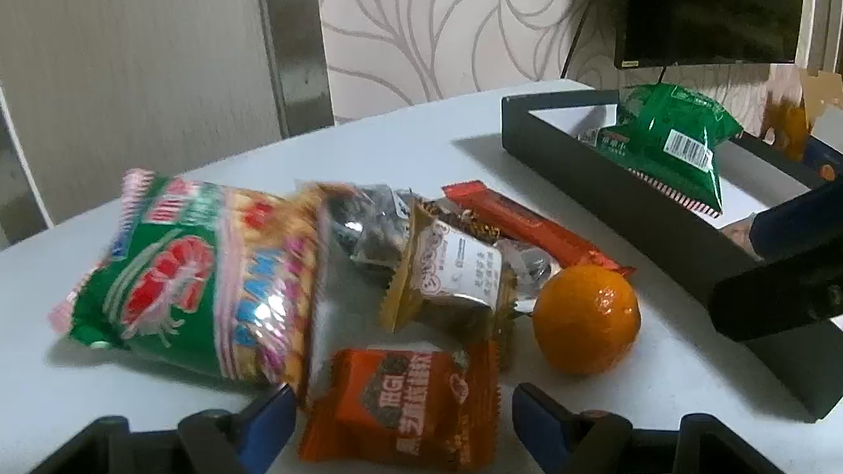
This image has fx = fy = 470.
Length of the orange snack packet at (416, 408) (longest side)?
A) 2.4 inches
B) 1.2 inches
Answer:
A
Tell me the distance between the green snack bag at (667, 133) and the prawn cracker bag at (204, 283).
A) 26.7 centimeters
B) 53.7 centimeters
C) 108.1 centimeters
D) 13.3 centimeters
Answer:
A
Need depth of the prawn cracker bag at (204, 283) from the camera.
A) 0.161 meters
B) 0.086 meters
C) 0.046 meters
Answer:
A
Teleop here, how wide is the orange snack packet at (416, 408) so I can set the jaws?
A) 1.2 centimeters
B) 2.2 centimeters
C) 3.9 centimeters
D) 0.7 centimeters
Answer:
C
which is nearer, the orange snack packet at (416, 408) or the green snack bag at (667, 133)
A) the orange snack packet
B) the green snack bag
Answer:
A
